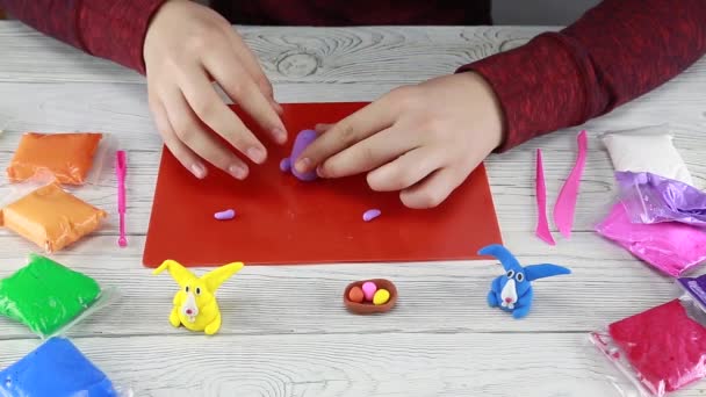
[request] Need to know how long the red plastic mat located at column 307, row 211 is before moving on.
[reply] around 26 cm
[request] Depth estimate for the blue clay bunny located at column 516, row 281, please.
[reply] around 80 cm
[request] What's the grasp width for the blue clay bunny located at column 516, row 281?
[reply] around 6 cm
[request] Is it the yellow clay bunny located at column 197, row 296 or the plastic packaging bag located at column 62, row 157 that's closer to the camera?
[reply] the yellow clay bunny
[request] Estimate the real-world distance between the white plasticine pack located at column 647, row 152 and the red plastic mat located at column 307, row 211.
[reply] around 28 cm
